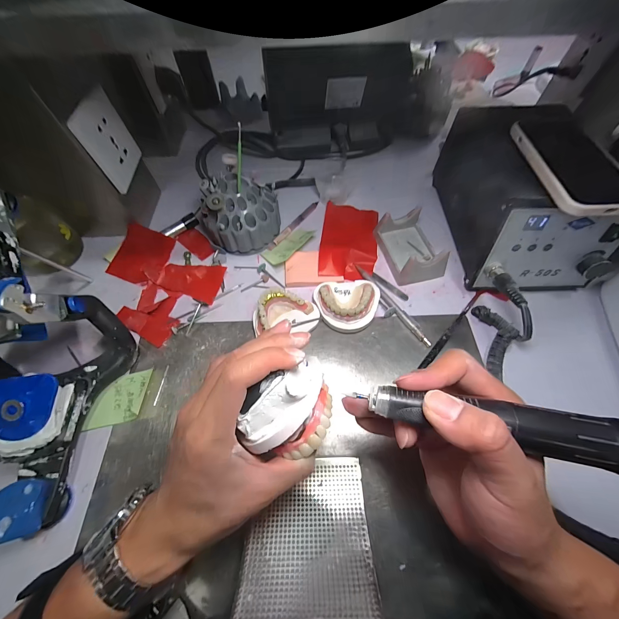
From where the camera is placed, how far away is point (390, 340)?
0.311 metres

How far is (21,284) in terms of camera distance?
0.194 meters

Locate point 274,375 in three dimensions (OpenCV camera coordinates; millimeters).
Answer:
(-21, 41, 162)

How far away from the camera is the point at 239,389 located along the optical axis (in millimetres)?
150

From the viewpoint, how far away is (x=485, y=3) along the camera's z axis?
653mm

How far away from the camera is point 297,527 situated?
0.220 meters

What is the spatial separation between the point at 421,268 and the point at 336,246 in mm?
113

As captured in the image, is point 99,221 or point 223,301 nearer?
point 223,301

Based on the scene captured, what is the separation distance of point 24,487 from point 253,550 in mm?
193

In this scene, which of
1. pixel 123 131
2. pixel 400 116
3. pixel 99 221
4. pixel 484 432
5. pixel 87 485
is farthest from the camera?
pixel 400 116

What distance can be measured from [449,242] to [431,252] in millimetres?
45

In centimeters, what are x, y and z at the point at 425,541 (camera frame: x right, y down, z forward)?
(9.8, 19.6, 22.3)

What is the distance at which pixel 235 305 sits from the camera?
0.339 m

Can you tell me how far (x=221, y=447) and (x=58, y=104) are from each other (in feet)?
1.184

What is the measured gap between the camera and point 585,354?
1.001 feet

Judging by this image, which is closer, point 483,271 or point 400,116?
point 483,271

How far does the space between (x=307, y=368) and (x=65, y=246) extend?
0.409 m

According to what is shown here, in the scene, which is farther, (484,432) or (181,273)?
(181,273)

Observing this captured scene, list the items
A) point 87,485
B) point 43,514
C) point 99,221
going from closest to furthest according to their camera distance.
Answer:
1. point 43,514
2. point 87,485
3. point 99,221

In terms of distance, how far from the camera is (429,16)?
74.0 centimetres

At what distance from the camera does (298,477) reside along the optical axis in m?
0.170

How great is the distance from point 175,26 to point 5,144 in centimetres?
39.5

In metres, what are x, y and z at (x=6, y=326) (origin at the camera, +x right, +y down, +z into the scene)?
(-0.246, 0.014, 0.215)
